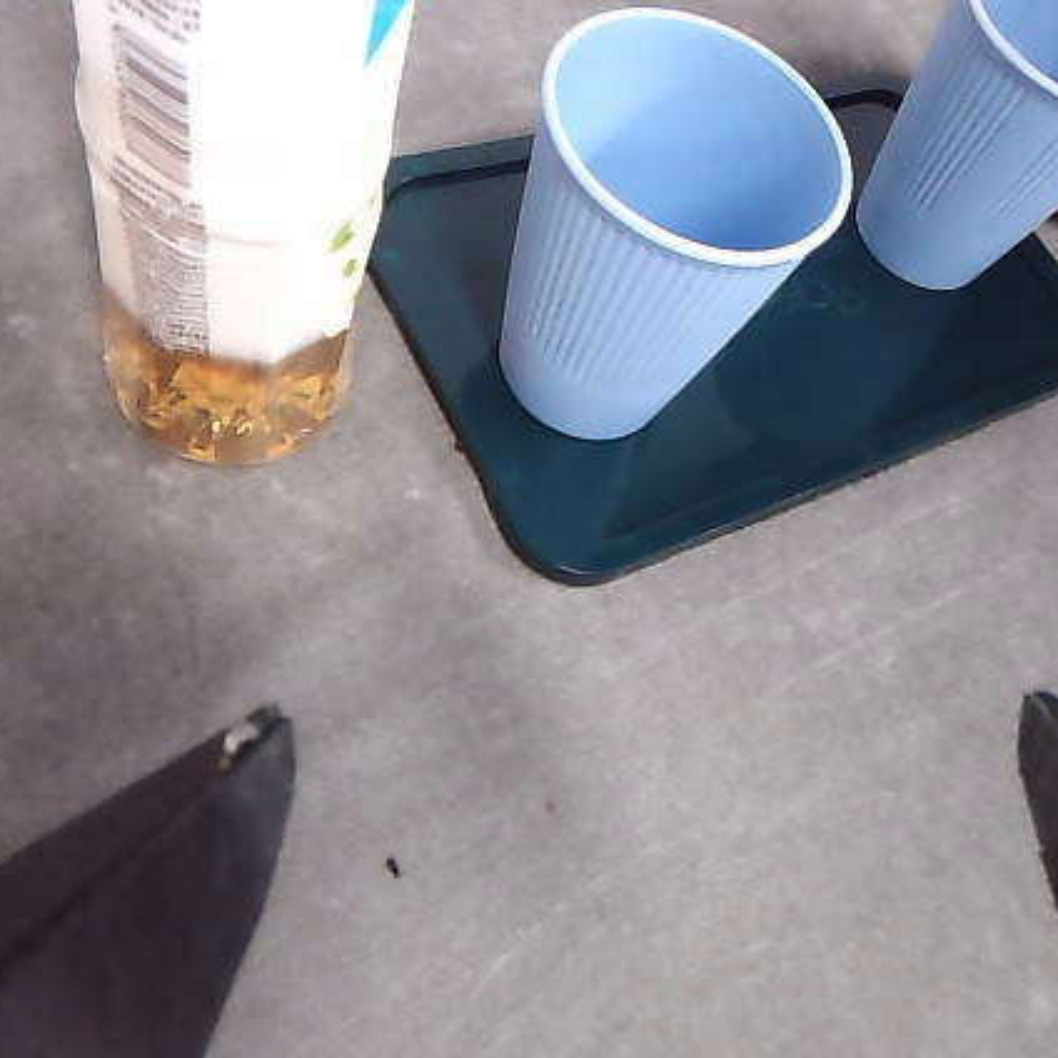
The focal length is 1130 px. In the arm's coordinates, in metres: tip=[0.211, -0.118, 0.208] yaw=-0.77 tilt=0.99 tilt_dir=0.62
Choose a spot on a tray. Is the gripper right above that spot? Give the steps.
Tray: pixel (842, 385)
Spot straight below the gripper: (450, 1022)
Offset right in the image ≈ 0.119 m
Offset up in the image ≈ 0.212 m
Image right, in the arm's axes = (cos(yaw), sin(yaw)) = (cos(-0.77), sin(-0.77)) = (0.718, -0.696)
Image up, in the arm's axes = (-sin(yaw), cos(yaw)) = (0.696, 0.718)
Move = offset right × image right + offset up × image up = 0.119 × (0.718, -0.696) + 0.212 × (0.696, 0.718) = (0.233, 0.069) m
Target = tip + move = (0.211, -0.118) + (0.233, 0.069) = (0.444, -0.049) m
Length of the move = √(0.233² + 0.069²) = 0.243 m
Lined up (within 0.02 m)? 0.243 ≥ 0.02, so no
